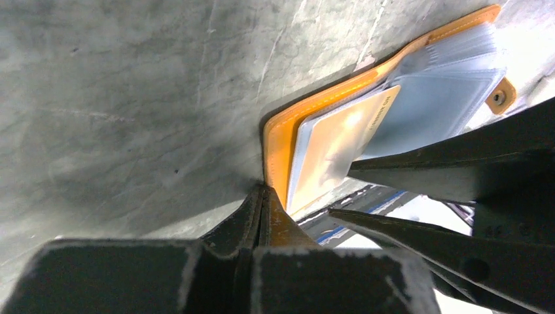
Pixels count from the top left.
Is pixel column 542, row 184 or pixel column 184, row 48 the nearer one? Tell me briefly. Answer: The nearer one is pixel column 184, row 48.
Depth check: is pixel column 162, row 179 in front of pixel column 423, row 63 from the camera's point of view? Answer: Yes
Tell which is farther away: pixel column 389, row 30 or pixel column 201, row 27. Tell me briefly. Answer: Farther: pixel column 389, row 30
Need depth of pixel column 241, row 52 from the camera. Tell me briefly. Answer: The camera is 8.7 centimeters from pixel column 241, row 52.
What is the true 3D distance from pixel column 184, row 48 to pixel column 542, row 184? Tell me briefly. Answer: roughly 14.9 centimeters
